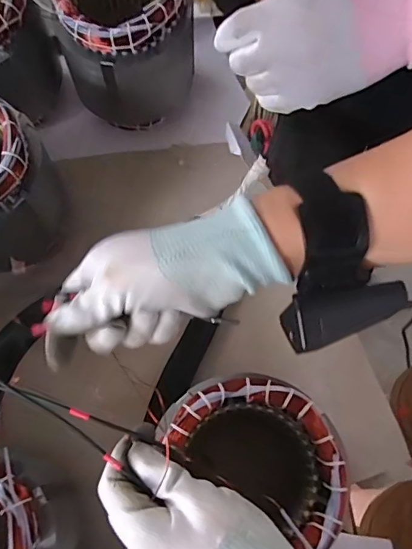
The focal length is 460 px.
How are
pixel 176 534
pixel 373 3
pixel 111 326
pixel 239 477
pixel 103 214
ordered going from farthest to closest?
pixel 103 214
pixel 239 477
pixel 373 3
pixel 111 326
pixel 176 534

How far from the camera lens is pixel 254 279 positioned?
28.1 cm

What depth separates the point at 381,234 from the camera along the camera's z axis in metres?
0.268

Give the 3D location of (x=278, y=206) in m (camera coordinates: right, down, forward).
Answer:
(0.041, -0.037, 0.269)

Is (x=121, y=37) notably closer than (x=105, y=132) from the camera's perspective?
Yes

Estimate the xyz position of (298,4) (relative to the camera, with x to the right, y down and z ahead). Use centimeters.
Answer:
(6.6, -19.4, 36.1)

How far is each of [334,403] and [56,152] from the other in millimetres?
502

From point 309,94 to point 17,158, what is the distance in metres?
0.268

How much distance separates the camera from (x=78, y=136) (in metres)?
0.663

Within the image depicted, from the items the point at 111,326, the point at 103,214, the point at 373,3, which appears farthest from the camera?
the point at 103,214

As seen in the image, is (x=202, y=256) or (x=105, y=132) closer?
(x=202, y=256)

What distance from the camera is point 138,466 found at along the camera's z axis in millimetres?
277

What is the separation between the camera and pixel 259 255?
27.2 cm

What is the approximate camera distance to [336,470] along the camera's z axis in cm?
32.9

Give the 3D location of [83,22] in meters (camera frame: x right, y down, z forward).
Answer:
(-0.128, -0.259, 0.497)

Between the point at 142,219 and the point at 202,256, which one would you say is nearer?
the point at 202,256

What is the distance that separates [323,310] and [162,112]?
43.2 centimetres

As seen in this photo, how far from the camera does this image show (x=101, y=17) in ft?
1.951

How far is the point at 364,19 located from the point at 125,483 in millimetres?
370

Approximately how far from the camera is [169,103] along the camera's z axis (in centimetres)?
62.0

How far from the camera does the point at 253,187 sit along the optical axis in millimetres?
495

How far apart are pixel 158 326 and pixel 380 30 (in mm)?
276

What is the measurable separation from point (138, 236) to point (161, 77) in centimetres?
35.9
